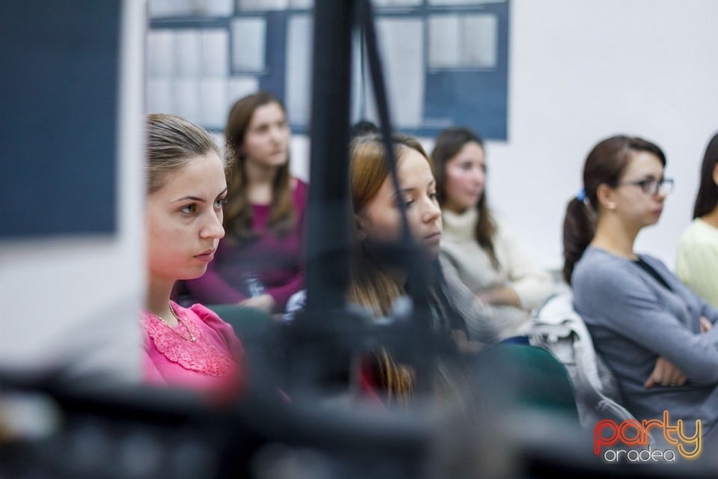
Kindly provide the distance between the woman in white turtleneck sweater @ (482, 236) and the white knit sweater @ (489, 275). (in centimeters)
Roughly 27.3 centimeters.
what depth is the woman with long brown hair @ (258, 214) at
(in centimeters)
Looks like 298.3 centimeters.
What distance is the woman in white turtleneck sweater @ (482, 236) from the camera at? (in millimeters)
Estimated at 3794 millimeters.
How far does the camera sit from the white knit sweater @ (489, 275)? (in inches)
Approximately 139.7 inches.
